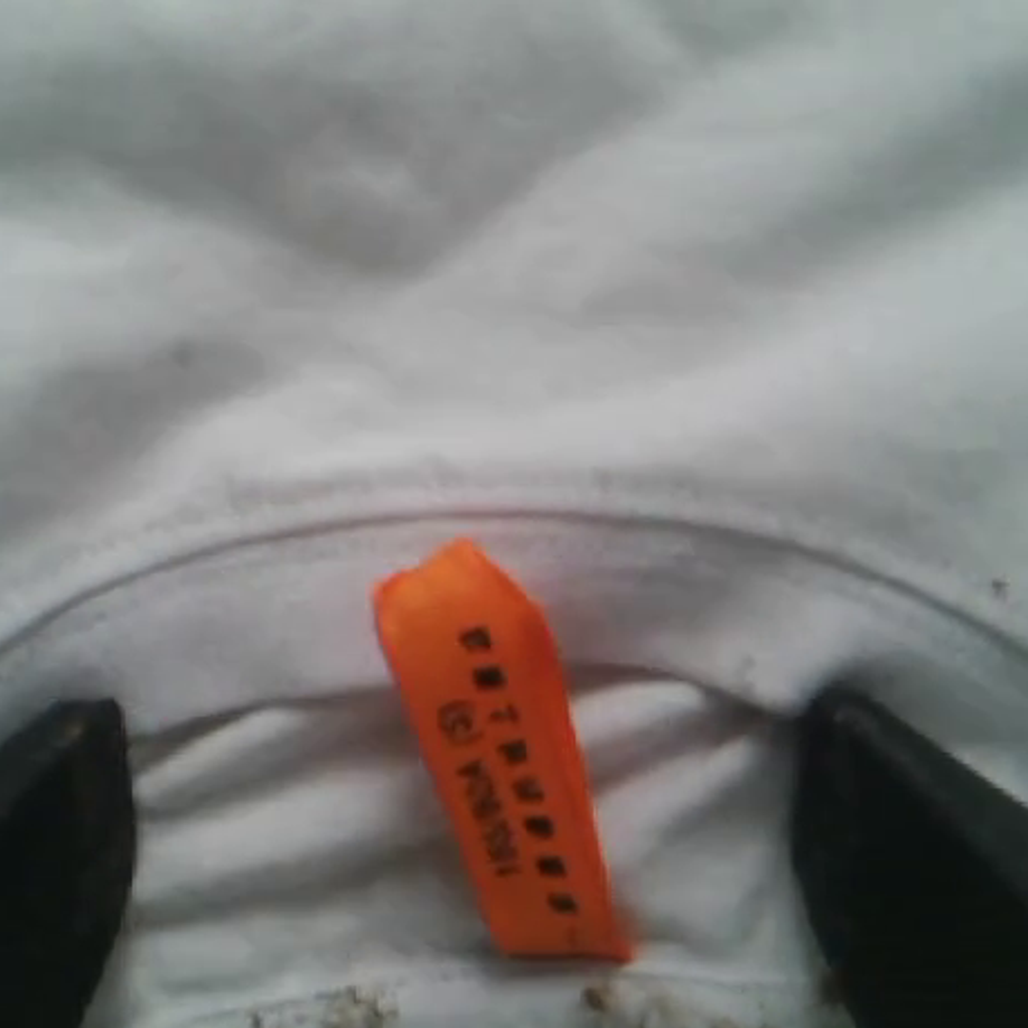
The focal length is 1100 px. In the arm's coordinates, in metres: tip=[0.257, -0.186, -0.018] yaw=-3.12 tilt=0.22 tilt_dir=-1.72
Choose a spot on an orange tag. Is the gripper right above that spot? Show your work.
Orange tag: at (471, 655)
Where the gripper would land: (465, 781)
Gap right in the image: about 0.000 m
Gap up in the image: about 0.018 m
Image right, in the arm's axes = (cos(yaw), sin(yaw)) = (cos(-3.12), sin(-3.12)) = (-1.000, -0.022)
Image up, in the arm's axes = (-sin(yaw), cos(yaw)) = (0.022, -1.000)
Move = gap right * image right + gap up * image up = 0.000 * (-1.000, -0.022) + 0.018 * (0.022, -1.000) = (0.000, -0.018) m
New position = tip + move = (0.257, -0.186) + (0.000, -0.018) = (0.257, -0.204) m
Length of the move = sqrt(0.000^2 + (-0.018)^2) = 0.018 m
Lined up (within 0.02 m)? 0.018 < 0.02, so yes
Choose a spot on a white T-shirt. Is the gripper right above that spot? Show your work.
White T-shirt: at (164, 314)
Where the gripper would land: (465, 781)
Gap right in the image: about -0.029 m
Gap up in the image: about 0.050 m
Image right, in the arm's axes = (cos(yaw), sin(yaw)) = (cos(-3.12), sin(-3.12)) = (-1.000, -0.022)
Image up, in the arm's axes = (-sin(yaw), cos(yaw)) = (0.022, -1.000)
Move = gap right * image right + gap up * image up = -0.029 * (-1.000, -0.022) + 0.050 * (0.022, -1.000) = (0.030, -0.049) m
New position = tip + move = (0.257, -0.186) + (0.030, -0.049) = (0.287, -0.235) m
Length of the move = sqrt(0.030^2 + (-0.049)^2) = 0.057 m
Lined up (within 0.02 m)? 0.057 >= 0.02, so no
